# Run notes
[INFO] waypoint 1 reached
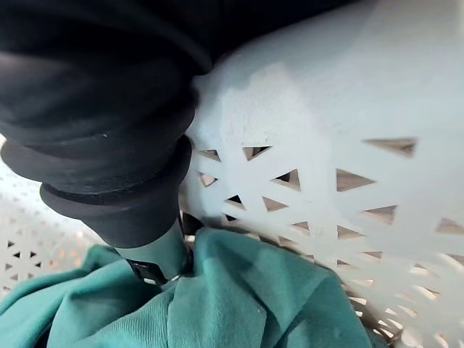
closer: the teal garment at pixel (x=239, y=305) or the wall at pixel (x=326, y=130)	The wall
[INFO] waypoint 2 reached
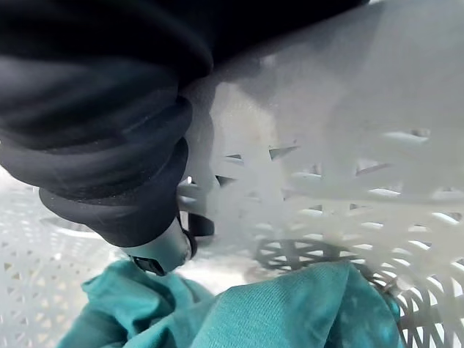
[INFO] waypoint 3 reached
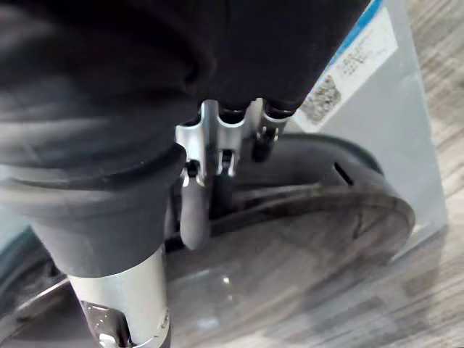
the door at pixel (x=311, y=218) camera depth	162 mm
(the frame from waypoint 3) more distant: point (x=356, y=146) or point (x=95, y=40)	Point (x=356, y=146)
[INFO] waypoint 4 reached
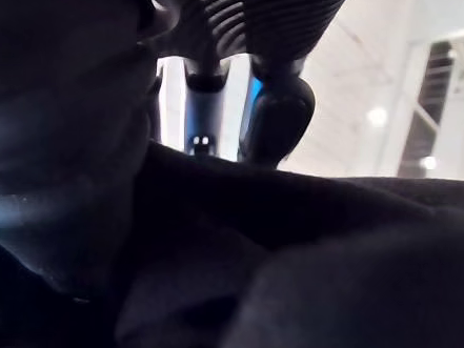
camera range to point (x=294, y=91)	154 mm
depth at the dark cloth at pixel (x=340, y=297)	63 mm
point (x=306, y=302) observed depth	64 mm
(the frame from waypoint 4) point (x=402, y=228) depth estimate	76 mm
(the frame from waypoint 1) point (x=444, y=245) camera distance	66 mm
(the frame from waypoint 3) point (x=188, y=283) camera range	168 mm
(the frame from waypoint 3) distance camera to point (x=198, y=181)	117 mm
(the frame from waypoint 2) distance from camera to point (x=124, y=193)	62 mm
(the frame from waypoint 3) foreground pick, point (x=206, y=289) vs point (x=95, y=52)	Point (x=95, y=52)
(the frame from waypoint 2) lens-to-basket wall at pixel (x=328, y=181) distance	80 mm
